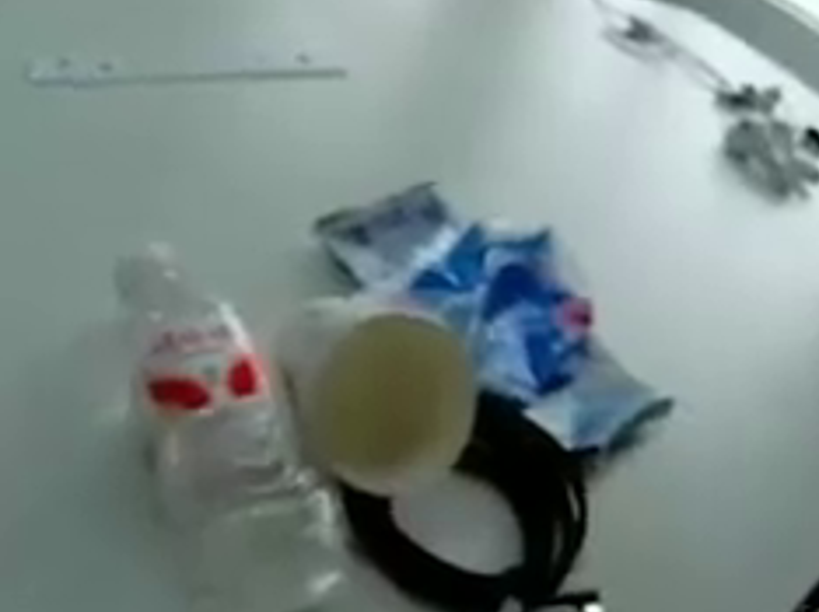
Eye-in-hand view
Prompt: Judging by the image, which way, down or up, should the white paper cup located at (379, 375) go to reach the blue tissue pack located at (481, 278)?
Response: Up

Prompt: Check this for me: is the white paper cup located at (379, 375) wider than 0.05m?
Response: Yes

